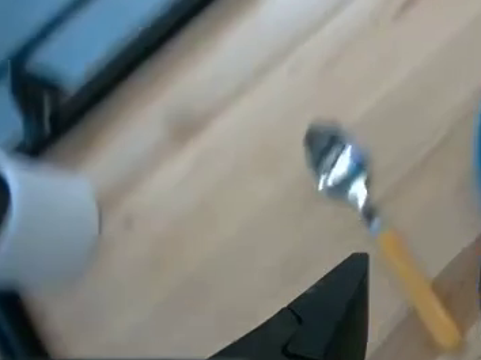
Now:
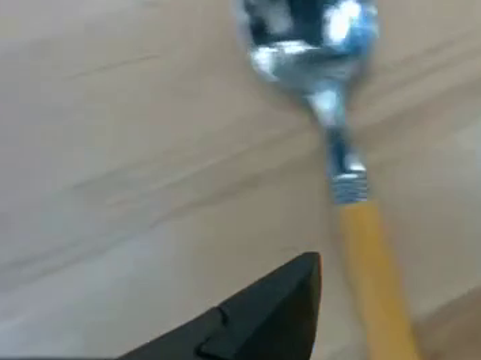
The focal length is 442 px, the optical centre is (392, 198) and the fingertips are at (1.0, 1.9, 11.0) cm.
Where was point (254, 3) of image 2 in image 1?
[314, 160]
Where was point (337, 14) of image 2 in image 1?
[345, 156]
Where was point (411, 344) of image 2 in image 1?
[433, 294]
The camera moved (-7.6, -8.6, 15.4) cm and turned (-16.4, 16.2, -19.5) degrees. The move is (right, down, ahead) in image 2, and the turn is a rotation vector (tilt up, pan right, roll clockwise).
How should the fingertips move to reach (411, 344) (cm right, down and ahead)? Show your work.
Same point in image 1: (433, 294)
Lens distortion: small
With the camera's turn undone = (433, 294) rotated by (16.4, -16.2, 19.5) degrees = (296, 155)
Parallax in y = 155 - 344 = -189 px
Pixels from centre = 155 - 198 = -43 px
Depth = (focal length * move down - pixels from centre * move ahead) / parallax = (442 * (-8.6) - (-43) * 15.4) / (-189) = (-3801.2 - (-662.2)) / (-189) = -3139 / (-189) = 16.6 cm
Right of the camera = (x - centre x) * depth / focal length = (411 - 392) * 16.6 / 442 = 0.7 cm
Down from the camera = (y - centre y) * depth / focal length = (344 - 198) * 16.6 / 442 = 5.5 cm
Offset = (right, down, depth) - fingertips = (0.7, 5.5, 16.6) - (1.0, 1.9, 11.0) = (-0.3, 3.6, 5.6) cm
Between the fingers? no
